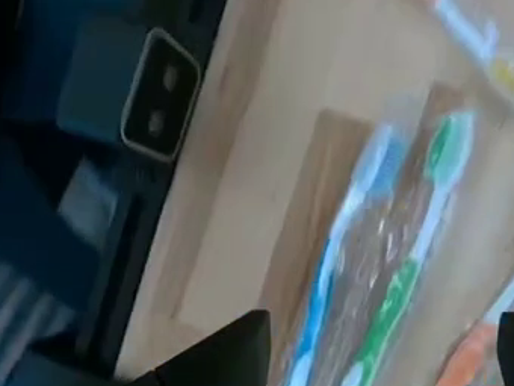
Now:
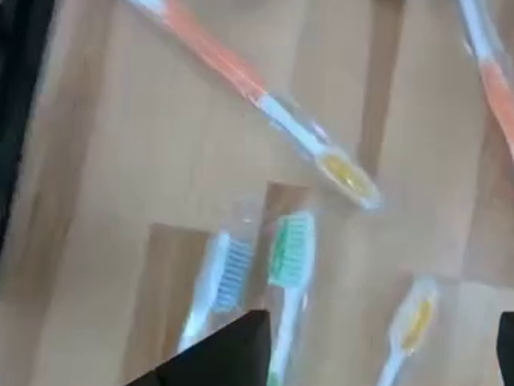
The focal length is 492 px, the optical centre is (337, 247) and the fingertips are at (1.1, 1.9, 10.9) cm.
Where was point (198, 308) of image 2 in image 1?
[356, 189]
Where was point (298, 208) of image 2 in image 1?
[458, 108]
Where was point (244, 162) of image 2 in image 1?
[410, 60]
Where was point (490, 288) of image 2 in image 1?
out of view
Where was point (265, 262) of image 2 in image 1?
[421, 155]
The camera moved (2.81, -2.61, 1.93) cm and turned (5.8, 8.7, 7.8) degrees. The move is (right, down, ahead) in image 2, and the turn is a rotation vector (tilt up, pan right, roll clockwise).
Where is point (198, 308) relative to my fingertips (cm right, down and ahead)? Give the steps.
Same point in image 1: (356, 189)
Lens distortion: small
Corrected for the turn = (356, 189) rotated by (-5.8, -8.7, -7.8) degrees = (277, 242)
Disparity in x = 277 - 198 = 79 px
Pixels from centre = 277 - 337 = -60 px
Depth = (focal length * move right - pixels from centre * move ahead) / disparity = (492 * 2.81 - (-60) * 1.93) / 79 = (1382.52 - (-115.8)) / 79 = 1498.32 / 79 = 19.0 cm
Right of the camera = (x - centre x) * depth / focal length = (198 - 337) * 19.0 / 492 = -5.4 cm
Down from the camera = (y - centre y) * depth / focal length = (308 - 247) * 19.0 / 492 = 2.4 cm
Offset = (right, down, depth) - fingertips = (-5.4, 2.4, 19.0) - (1.1, 1.9, 10.9) = (-6.5, 0.5, 8.1) cm
Is that point where the fingertips would close? no
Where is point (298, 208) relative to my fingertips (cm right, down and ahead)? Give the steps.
Same point in image 1: (458, 108)
Lens distortion: small
Corrected for the turn = (458, 108) rotated by (-5.8, -8.7, -7.8) degrees = (364, 153)
Disparity in x = 364 - 298 = 66 px
Pixels from centre = 364 - 337 = 27 px
Depth = (focal length * move right - pixels from centre * move ahead) / disparity = (492 * 2.81 - 27 * 1.93) / 66 = (1382.52 - 52.11) / 66 = 1330.41 / 66 = 20.2 cm
Right of the camera = (x - centre x) * depth / focal length = (298 - 337) * 20.2 / 492 = -1.6 cm
Down from the camera = (y - centre y) * depth / focal length = (208 - 247) * 20.2 / 492 = -1.6 cm
Offset = (right, down, depth) - fingertips = (-1.6, -1.6, 20.2) - (1.1, 1.9, 10.9) = (-2.7, -3.5, 9.3) cm
Is that point where the fingertips would close? no
